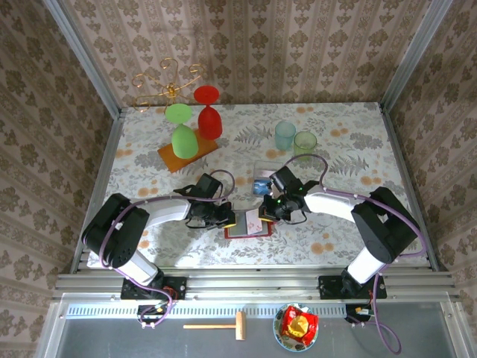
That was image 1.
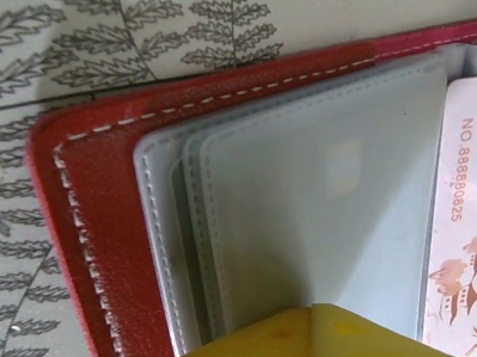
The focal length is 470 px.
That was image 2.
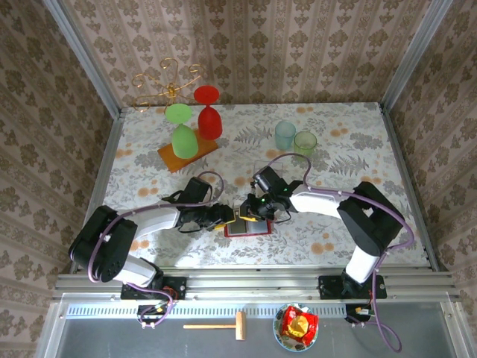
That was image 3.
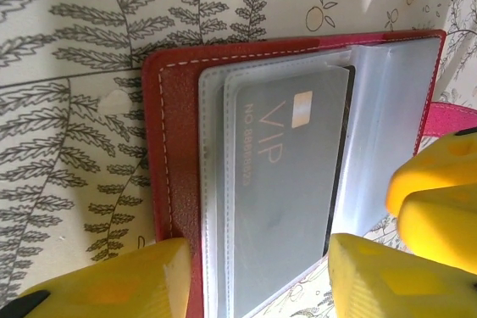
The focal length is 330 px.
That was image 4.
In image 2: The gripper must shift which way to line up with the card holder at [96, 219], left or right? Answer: I'm going with left.
